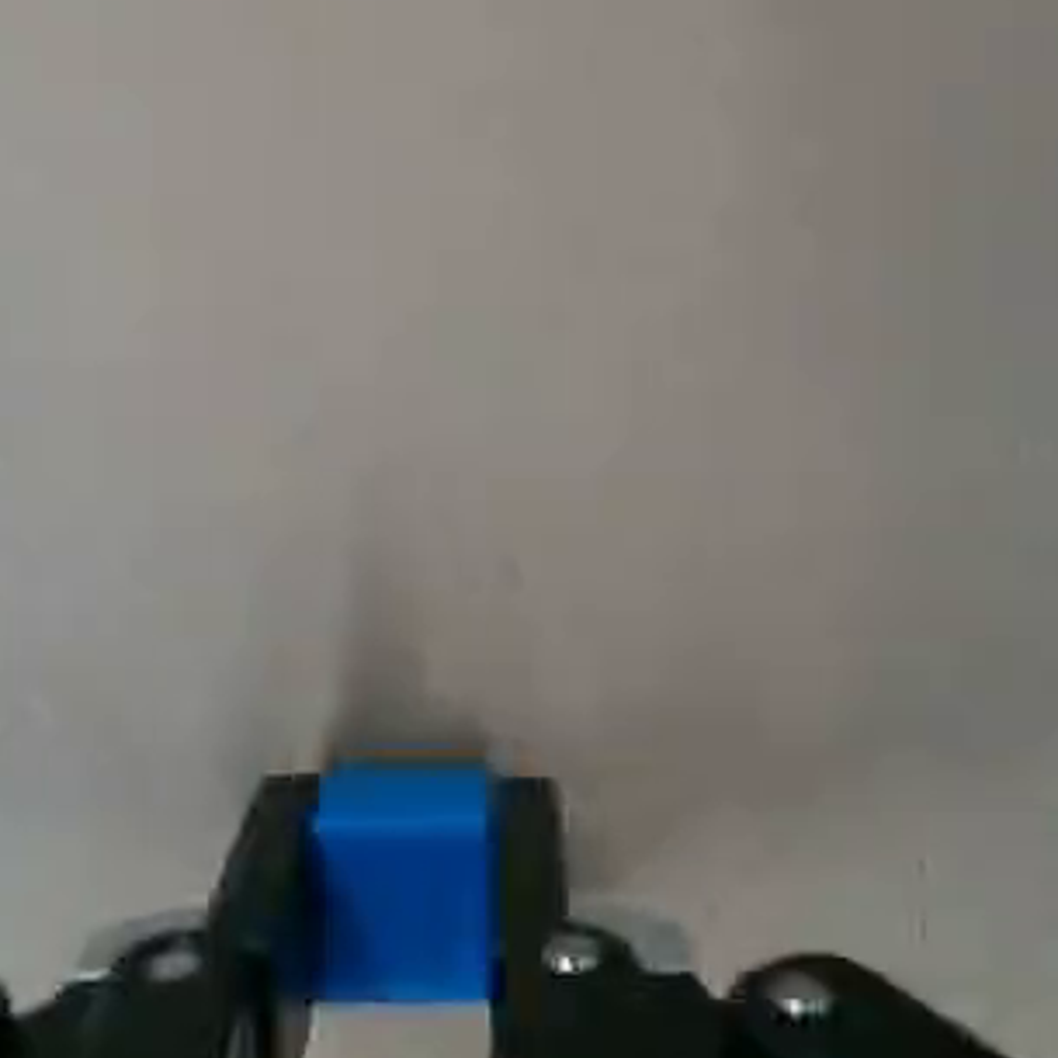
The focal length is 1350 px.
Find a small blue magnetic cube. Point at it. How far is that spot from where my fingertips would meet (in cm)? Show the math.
Where the fingertips would meet: pixel (416, 837), depth ≈ 15.6 cm
Small blue magnetic cube: pixel (404, 830), depth ≈ 13.8 cm
Ahead = object depth − fingertip depth = 13.8 − 15.6 = -1.8 cm
Right of the fingertips ≈ 0.0 cm
Down from the fingertips ≈ -0.7 cm
Distance = √(ahead² + right² + down²) = √((-1.8)² + 0.0² + (-0.7)²) = 1.9 cm
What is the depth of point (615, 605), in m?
0.17
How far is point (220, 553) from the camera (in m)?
0.17
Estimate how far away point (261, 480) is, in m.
0.17
